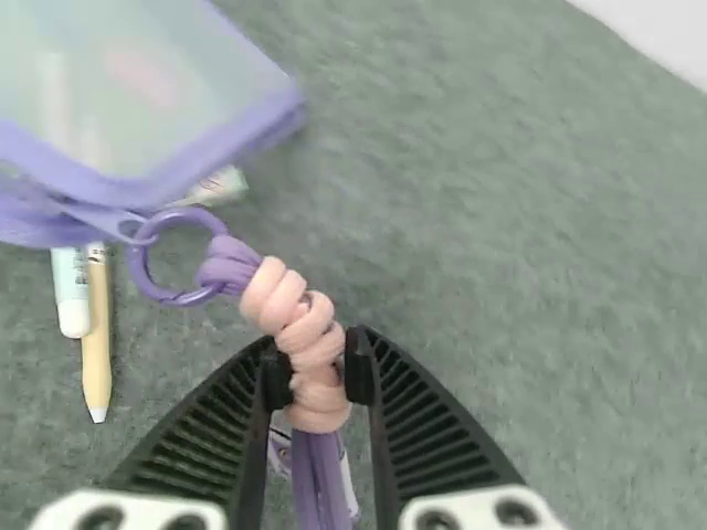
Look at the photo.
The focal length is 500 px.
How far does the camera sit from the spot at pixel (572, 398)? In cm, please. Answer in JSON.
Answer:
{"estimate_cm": 33.0}
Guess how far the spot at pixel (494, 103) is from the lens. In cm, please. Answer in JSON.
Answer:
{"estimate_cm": 40.4}
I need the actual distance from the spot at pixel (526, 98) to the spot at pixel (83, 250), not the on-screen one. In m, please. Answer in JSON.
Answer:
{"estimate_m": 0.356}
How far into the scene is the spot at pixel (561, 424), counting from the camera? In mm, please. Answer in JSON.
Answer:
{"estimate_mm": 319}
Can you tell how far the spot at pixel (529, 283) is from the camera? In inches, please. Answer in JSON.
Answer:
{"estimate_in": 13.8}
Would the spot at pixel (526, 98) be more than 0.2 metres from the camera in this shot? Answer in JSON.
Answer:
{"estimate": true}
